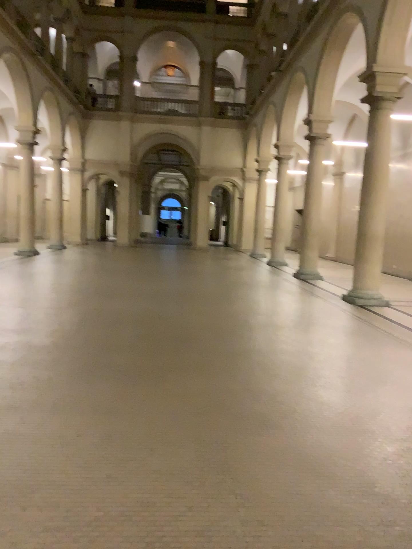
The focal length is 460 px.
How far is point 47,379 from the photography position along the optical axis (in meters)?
4.10

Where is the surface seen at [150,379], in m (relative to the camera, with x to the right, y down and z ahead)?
(-0.51, 1.03, 4.25)

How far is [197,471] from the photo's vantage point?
108 inches

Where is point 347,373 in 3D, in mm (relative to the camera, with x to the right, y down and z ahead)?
(1459, 1073, 4672)

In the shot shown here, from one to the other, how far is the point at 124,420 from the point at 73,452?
1.77 feet

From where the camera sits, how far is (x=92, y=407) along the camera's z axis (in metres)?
3.57

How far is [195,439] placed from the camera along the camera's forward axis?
10.3ft

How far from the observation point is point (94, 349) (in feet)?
16.4

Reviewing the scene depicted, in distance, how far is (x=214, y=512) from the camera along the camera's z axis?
238 centimetres

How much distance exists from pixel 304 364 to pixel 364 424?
4.54 ft

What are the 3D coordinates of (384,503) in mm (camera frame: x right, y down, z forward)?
(991, 1305, 2527)

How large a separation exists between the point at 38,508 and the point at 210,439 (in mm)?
1198

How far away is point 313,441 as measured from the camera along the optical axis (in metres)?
3.19

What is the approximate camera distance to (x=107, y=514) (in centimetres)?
232

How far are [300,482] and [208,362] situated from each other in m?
2.23

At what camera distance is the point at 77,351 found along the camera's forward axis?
4.89m
